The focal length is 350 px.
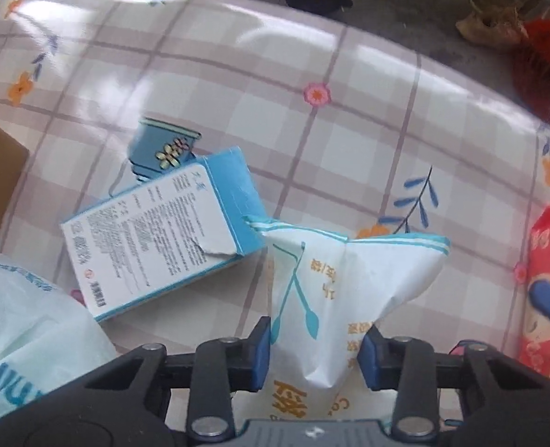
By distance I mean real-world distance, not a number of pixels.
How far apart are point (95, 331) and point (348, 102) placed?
0.798ft

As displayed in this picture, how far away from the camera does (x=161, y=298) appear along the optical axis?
0.743 ft

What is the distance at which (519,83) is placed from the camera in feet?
2.72

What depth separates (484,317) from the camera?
24.8 centimetres

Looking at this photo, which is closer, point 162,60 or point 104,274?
point 104,274

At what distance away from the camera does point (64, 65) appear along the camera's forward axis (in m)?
0.26

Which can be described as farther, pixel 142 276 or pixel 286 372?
pixel 142 276

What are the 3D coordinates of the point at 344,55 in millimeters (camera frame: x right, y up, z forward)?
(57, 147, 275)

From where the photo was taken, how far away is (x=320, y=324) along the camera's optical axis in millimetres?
121

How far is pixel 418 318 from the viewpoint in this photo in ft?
0.80

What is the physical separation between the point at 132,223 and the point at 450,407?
27.7 centimetres

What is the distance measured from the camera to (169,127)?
0.817 ft

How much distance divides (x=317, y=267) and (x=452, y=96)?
25.2cm

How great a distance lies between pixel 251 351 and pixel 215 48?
0.830 ft

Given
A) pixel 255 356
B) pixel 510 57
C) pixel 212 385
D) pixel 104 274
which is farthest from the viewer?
pixel 510 57

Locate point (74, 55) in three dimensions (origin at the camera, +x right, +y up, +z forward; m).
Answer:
(-0.192, 0.159, 0.262)

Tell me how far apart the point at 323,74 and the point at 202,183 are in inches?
5.43

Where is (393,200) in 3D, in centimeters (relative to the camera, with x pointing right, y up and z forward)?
(9.0, 1.9, 25.7)

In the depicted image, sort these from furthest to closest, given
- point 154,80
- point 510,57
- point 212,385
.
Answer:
point 510,57 > point 154,80 > point 212,385

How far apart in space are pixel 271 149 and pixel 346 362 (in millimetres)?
175

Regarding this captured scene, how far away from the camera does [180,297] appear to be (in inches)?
8.97

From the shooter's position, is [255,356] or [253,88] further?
[253,88]

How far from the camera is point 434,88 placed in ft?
0.91
